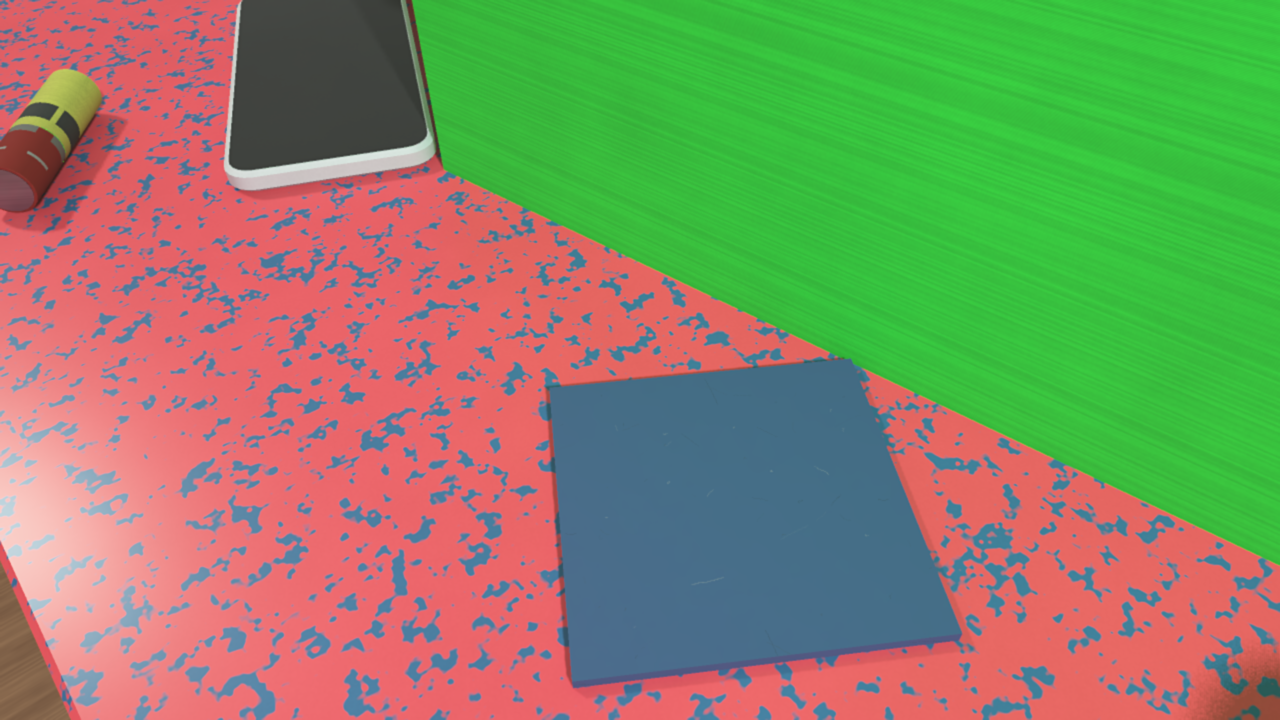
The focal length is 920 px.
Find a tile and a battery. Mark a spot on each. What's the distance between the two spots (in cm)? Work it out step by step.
Tile: at (735, 525), depth ~ 21.5 cm
Battery: at (44, 137), depth ~ 31.4 cm
Difference across the image ~ 25.3 cm
Depth difference = 31.4 - 21.5 = 9.9 cm
Distance = sqrt(difference across the image**2 + depth difference**2) = sqrt(25.3**2 + 9.9**2) = 27.2 cm
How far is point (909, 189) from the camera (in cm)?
21.2
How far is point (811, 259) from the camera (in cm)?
24.3
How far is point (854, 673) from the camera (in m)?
0.192
